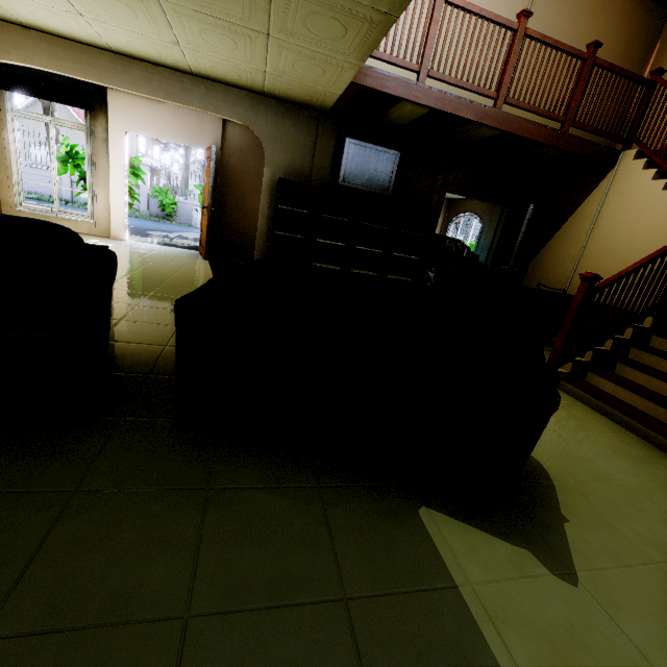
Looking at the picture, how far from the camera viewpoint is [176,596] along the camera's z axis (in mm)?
1047

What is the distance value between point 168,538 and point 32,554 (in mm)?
397

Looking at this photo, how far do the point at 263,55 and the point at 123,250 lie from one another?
13.6 feet

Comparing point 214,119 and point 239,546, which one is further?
point 214,119

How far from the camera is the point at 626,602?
4.32 ft

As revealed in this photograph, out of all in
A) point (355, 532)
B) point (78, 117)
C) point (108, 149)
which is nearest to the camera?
point (355, 532)

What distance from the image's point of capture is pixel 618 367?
3.32 metres

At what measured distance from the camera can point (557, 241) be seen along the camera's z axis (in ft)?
19.6

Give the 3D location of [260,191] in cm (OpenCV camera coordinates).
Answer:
(-163, -316, 742)

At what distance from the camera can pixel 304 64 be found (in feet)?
12.4

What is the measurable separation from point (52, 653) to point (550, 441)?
9.11 feet

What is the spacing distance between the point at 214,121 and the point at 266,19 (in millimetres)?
4371

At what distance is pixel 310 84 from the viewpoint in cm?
435

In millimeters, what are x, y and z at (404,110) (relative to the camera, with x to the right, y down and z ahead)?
(992, -3091, 4633)

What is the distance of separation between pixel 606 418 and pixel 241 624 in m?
3.37

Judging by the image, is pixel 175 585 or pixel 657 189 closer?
pixel 175 585

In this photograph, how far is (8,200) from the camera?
21.4ft

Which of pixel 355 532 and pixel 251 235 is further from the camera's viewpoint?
pixel 251 235

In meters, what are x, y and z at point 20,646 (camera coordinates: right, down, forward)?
(-0.82, 0.82, 0.87)

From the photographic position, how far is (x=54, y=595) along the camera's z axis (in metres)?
0.99

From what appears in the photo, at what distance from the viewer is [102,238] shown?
6.93 metres

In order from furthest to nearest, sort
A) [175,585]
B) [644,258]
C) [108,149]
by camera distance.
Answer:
[108,149] > [644,258] > [175,585]

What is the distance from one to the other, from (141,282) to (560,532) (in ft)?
15.6
